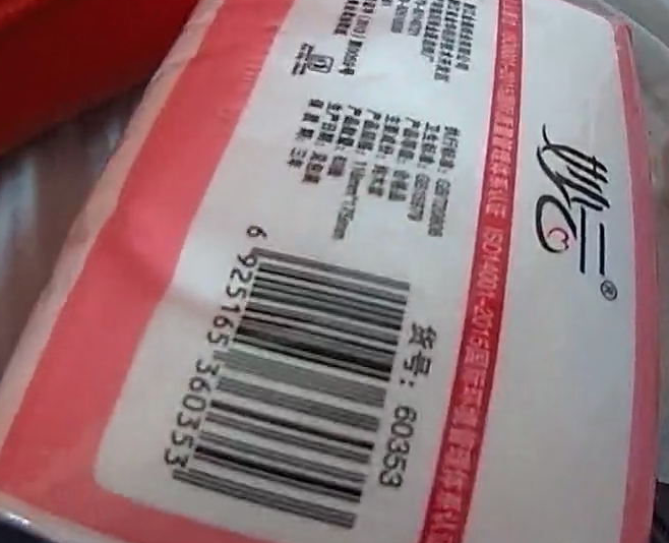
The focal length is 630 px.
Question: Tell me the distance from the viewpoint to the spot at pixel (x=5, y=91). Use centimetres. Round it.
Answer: 10 cm

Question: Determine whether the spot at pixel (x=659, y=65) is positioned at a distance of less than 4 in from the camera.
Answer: no

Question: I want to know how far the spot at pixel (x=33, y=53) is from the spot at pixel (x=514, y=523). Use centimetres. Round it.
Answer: 11 cm

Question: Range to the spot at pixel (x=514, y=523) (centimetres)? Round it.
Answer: 5 cm

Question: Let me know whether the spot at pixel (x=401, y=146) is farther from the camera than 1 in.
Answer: yes

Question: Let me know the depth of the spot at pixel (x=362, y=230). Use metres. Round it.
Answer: 0.06 m

